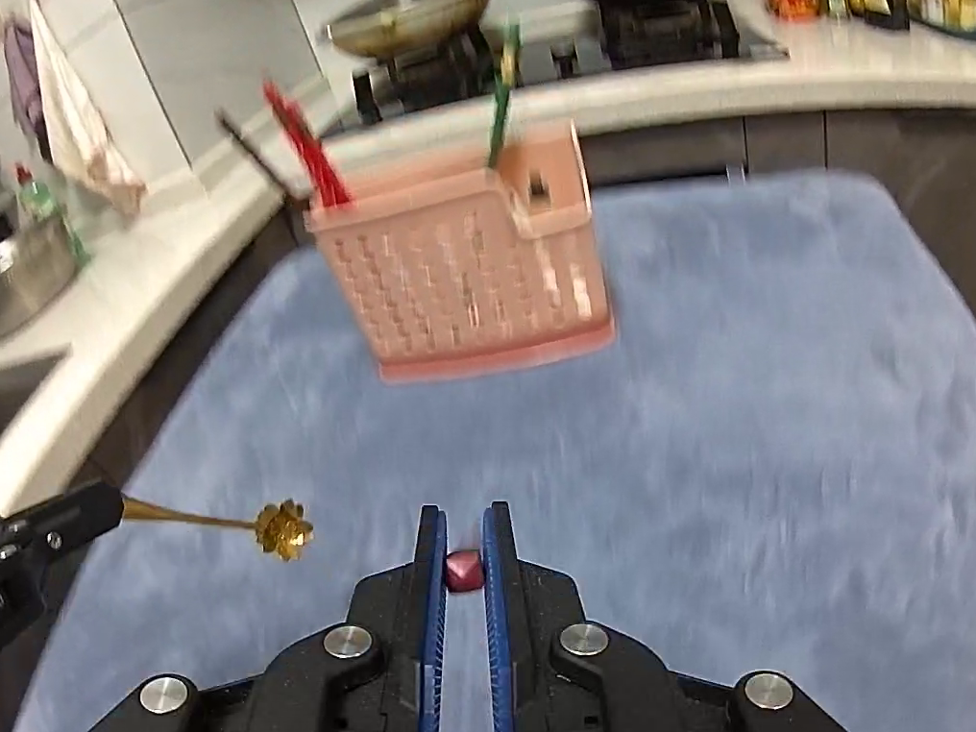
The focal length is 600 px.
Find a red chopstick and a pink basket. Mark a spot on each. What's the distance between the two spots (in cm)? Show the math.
Red chopstick: at (331, 190), depth ≈ 40.9 cm
Pink basket: at (465, 268), depth ≈ 38.6 cm
Gap across the image ≈ 11.6 cm
Depth gap = 40.9 - 38.6 = 2.3 cm
Total distance = sqrt(gap across the image^2 + depth gap^2) = sqrt(11.6^2 + 2.3^2) = 11.8 cm
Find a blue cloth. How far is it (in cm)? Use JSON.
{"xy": [796, 472], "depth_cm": 29.6}
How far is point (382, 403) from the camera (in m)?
0.448
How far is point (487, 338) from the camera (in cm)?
42.5
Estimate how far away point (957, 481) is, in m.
0.249
